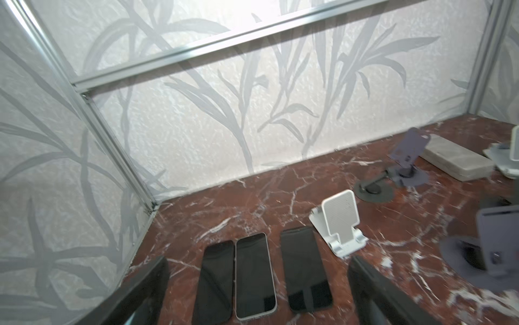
Q1. How far left or right should I steer the arm to line up with the black phone located at (309, 292)? I need it in inches. Answer in JSON. Count left as positive.
A1. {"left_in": -3.3}

Q2. Looking down the gripper's axis, how far ahead of the tips is the black phone located at (309, 292)? I need it in inches. Answer in JSON.
A2. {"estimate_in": 4.5}

